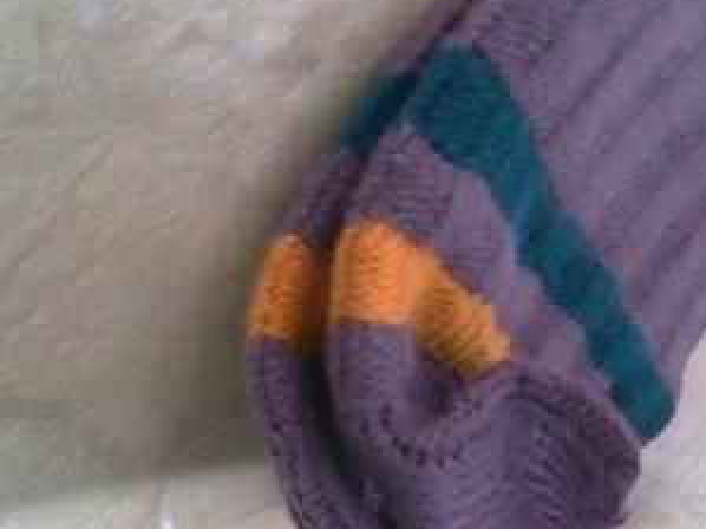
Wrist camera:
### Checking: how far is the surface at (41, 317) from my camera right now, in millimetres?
approximately 84 mm

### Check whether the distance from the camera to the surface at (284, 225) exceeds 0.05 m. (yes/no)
yes

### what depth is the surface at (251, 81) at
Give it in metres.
approximately 0.087 m

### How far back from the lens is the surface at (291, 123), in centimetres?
approximately 9.3 cm

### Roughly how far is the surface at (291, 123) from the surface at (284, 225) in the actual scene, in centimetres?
approximately 1.0 cm

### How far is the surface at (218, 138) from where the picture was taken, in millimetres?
approximately 88 mm

